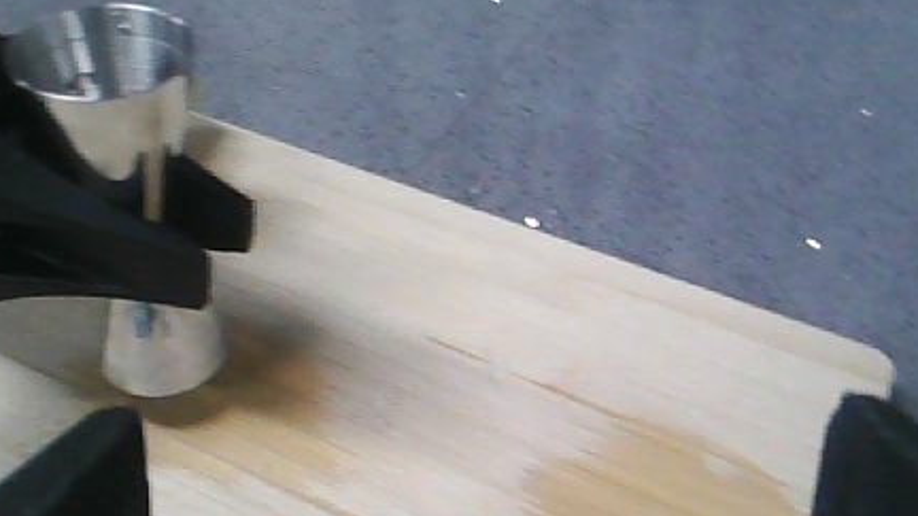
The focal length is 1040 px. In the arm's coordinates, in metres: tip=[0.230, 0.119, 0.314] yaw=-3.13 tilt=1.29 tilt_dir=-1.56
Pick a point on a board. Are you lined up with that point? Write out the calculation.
Board: pixel (649, 502)
Spot straight below the gripper: below the image
Gap right in the image ≈ 0.043 m
Gap up in the image ≈ 0.125 m
Image right, in the arm's axes = (cos(yaw), sin(yaw)) = (cos(-3.13), sin(-3.13)) = (-1.000, -0.012)
Image up, in the arm's axes = (-sin(yaw), cos(yaw)) = (0.012, -1.000)
Move = gap right × image right + gap up × image up = 0.043 × (-1.000, -0.012) + 0.125 × (0.012, -1.000) = (-0.041, -0.126) m
New position = tip + move = (0.230, 0.119) + (-0.041, -0.126) = (0.189, -0.007) m
Length of the move = √((-0.041)² + (-0.126)²) = 0.133 m
Lined up (within 0.02 m)? 0.133 ≥ 0.02, so no
